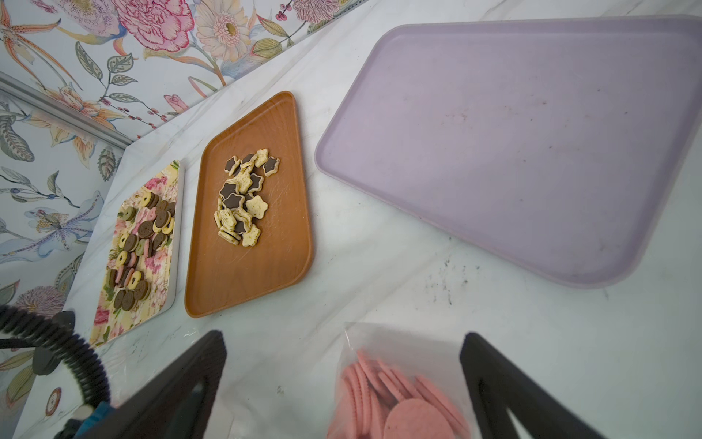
- If this photo were placed immediately to the right of another photo, would the brown tray at (232, 273) be closer to the join than to this photo's outer edge?
- Yes.
- To set a sponge in the same half of the image as the brown tray at (232, 273), should the robot put it in the left or right half?
- Left.
